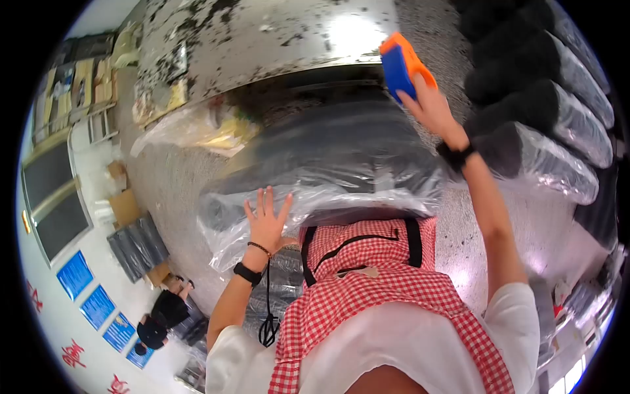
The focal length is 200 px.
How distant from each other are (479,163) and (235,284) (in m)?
0.51

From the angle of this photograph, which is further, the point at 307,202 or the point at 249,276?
the point at 307,202

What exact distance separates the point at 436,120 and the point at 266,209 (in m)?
0.40

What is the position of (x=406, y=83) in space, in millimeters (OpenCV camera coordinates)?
(146, -213, 291)

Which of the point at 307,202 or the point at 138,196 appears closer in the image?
the point at 307,202

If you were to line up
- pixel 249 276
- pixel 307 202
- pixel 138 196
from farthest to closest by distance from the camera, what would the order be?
pixel 138 196
pixel 307 202
pixel 249 276

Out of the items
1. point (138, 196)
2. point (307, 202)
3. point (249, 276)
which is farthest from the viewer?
point (138, 196)

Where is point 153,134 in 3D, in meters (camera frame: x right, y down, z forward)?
(-0.655, -0.267, 0.528)

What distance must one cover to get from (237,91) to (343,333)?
147.0 centimetres

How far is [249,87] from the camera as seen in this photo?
1122 millimetres

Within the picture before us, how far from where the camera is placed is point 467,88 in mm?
856

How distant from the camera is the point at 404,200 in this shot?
433 mm

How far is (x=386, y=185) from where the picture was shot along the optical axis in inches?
17.36

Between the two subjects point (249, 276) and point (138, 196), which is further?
point (138, 196)

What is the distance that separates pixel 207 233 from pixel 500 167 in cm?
99.1

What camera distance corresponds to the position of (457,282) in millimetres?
1579

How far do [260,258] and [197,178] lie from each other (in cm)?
160.2

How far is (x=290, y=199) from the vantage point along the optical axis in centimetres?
45.9

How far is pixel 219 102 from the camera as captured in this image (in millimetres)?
763

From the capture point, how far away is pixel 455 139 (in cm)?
27.3

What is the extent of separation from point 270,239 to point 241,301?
0.15 metres

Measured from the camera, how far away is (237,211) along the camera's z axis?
19.44 inches

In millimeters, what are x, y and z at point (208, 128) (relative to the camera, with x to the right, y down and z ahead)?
(-551, -359, 796)
